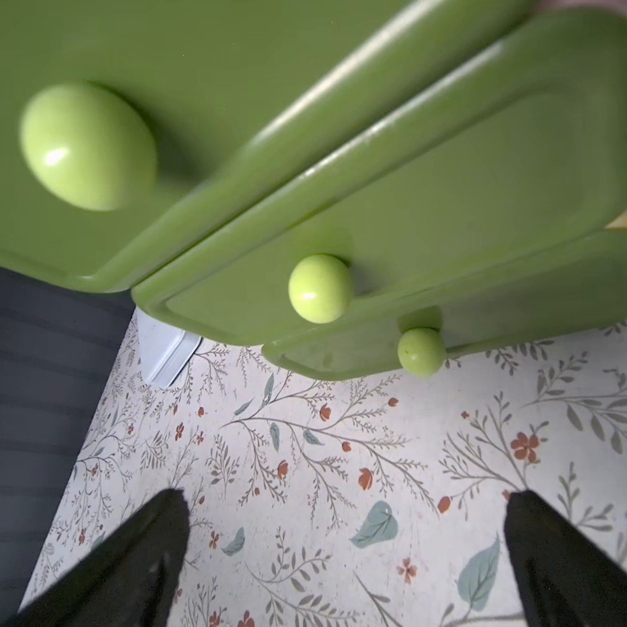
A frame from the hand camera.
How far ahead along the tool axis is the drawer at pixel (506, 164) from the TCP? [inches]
about 1.2 inches
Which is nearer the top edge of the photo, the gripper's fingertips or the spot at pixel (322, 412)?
the spot at pixel (322, 412)
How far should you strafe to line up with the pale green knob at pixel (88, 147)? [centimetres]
5.3 centimetres left
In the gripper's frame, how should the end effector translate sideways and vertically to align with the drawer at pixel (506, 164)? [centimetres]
3.8 centimetres right; 7.8 centimetres up
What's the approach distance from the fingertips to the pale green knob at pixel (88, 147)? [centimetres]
about 1.2 centimetres
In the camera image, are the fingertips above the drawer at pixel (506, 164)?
no
